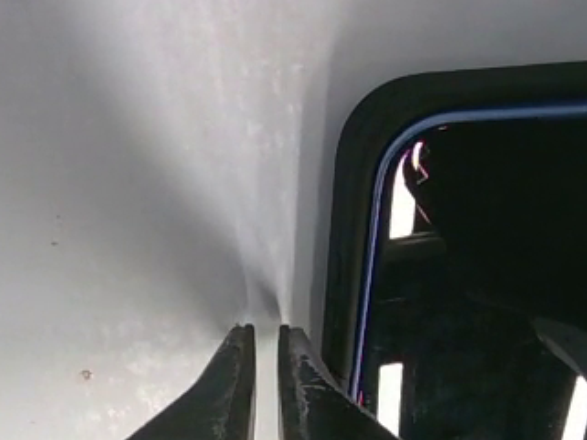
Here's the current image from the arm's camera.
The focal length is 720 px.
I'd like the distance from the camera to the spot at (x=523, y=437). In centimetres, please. 17.2 centimetres.
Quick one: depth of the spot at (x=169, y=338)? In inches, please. 5.7 inches.
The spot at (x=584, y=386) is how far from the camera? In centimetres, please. 16.8 centimetres.
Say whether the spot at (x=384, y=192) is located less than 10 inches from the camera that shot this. Yes.
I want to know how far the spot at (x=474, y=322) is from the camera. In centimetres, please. 14.8 centimetres.
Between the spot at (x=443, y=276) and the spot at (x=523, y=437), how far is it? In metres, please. 0.059 metres.
